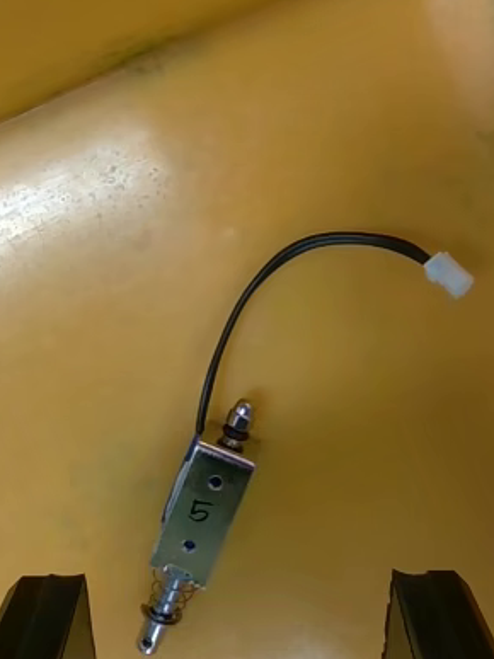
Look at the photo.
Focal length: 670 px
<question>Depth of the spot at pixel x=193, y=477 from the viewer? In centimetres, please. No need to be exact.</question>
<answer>14 centimetres</answer>
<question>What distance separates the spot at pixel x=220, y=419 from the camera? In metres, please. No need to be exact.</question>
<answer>0.16 metres</answer>
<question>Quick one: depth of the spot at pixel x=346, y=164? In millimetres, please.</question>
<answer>145 millimetres</answer>
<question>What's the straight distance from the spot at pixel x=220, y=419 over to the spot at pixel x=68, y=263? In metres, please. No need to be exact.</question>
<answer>0.05 metres</answer>
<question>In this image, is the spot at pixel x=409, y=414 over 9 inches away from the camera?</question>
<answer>nope</answer>
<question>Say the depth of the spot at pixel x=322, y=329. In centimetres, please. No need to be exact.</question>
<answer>15 centimetres</answer>
